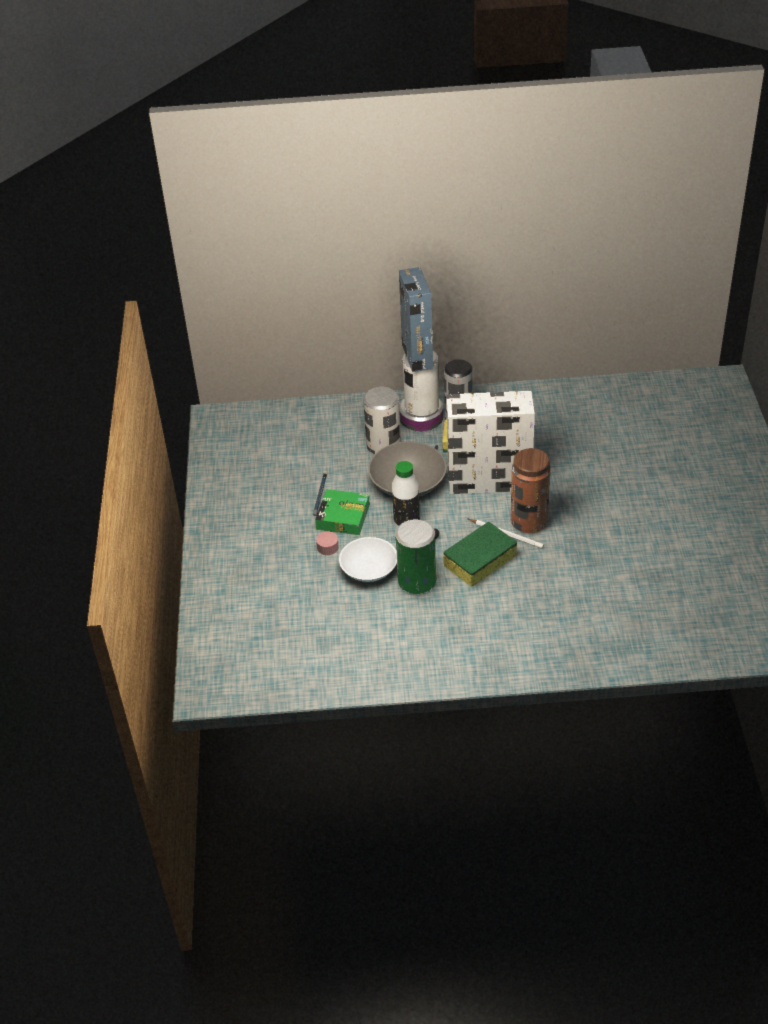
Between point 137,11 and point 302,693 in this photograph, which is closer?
point 302,693

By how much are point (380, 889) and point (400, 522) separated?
0.787 m

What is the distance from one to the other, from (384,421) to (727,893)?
1142 millimetres

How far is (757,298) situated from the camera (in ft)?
8.771

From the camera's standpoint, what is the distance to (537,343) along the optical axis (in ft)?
9.842

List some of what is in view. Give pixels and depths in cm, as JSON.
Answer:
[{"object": "cap", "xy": [327, 543], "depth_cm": 246.9}, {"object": "bottle", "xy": [405, 494], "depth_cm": 244.2}]

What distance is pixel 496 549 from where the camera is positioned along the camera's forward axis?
2422 mm

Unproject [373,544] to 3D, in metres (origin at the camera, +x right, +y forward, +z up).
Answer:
(-0.018, 2.466, -0.057)

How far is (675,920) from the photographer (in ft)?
8.890

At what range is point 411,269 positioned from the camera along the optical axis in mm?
2526

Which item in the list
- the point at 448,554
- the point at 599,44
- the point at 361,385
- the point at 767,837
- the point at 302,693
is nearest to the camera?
the point at 302,693

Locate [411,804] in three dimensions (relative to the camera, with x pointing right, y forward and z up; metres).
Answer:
(0.057, 2.925, -0.609)

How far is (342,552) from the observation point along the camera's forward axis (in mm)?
2441

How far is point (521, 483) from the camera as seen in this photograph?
241.2 cm

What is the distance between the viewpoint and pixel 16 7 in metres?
4.550

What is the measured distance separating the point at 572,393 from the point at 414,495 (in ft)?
1.614

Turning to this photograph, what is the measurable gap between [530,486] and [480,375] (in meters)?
0.690

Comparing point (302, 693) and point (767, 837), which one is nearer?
point (302, 693)
